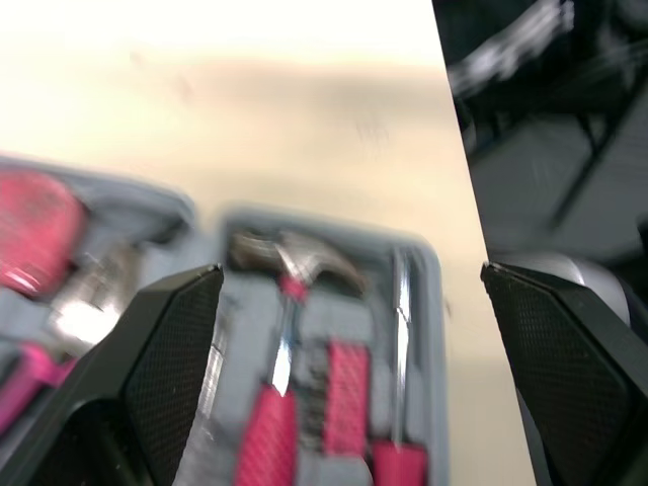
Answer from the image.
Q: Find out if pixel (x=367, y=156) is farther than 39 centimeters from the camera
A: nope
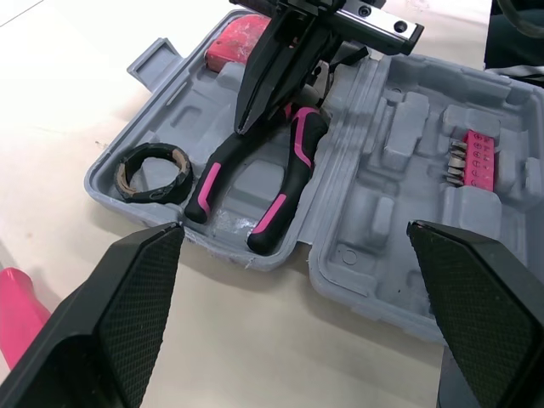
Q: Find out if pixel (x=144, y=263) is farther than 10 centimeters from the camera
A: nope
